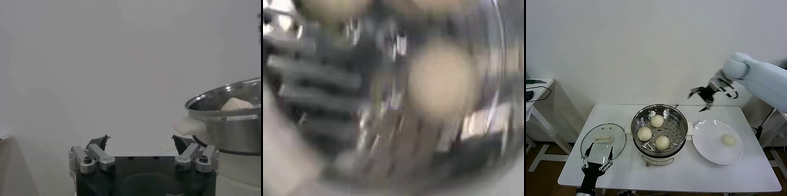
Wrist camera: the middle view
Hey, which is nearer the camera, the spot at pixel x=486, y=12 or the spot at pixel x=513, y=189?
spot at pixel x=486, y=12
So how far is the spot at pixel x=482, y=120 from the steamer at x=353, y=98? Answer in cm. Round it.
12
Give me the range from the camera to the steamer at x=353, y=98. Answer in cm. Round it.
36
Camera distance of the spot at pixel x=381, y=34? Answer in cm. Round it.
37
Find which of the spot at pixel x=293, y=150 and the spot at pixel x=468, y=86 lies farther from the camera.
spot at pixel x=468, y=86
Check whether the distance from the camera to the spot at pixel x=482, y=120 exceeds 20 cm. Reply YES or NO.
YES
